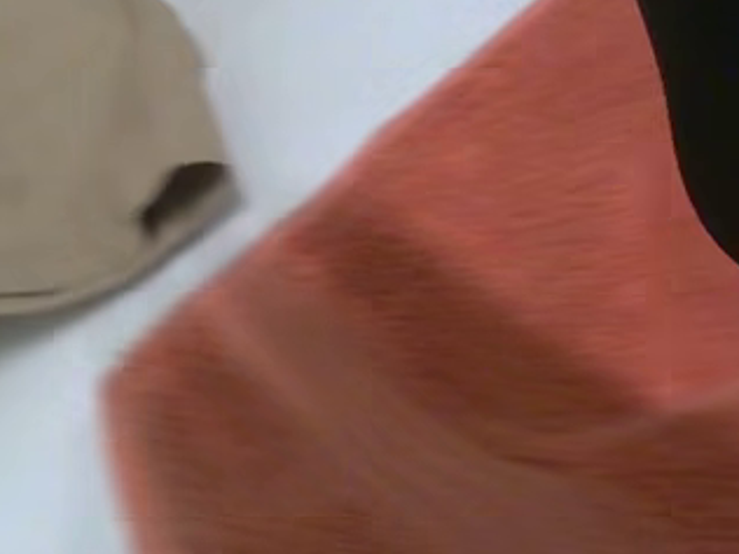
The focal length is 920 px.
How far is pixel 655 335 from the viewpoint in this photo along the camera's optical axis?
20.6 centimetres

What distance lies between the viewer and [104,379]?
290mm

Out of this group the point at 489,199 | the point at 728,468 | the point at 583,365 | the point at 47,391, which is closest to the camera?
the point at 728,468

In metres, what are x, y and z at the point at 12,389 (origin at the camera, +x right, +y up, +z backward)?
(-0.129, -0.041, -0.323)

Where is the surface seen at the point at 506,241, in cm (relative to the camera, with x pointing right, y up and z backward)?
(3.4, 0.9, -24.4)

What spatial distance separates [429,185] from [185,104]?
112 millimetres

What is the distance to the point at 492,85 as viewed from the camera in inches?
11.41

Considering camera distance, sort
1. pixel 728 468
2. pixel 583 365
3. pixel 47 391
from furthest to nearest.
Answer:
pixel 47 391 → pixel 583 365 → pixel 728 468

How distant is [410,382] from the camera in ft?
0.749

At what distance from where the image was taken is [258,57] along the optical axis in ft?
1.381

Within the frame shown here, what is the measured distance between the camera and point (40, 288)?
1.064 feet

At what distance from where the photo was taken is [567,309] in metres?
0.222

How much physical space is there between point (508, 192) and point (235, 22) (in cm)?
26.7

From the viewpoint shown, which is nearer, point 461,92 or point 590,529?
point 590,529

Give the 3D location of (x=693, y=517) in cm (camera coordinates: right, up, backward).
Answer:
(5.5, -4.1, -17.4)

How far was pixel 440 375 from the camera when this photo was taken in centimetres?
22.5

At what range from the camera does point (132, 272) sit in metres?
0.322

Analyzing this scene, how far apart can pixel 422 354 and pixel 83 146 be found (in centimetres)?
21.6

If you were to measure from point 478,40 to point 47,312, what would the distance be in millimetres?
191

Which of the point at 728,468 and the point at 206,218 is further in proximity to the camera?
the point at 206,218

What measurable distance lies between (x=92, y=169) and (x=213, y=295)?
112mm

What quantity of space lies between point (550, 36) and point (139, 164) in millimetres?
147
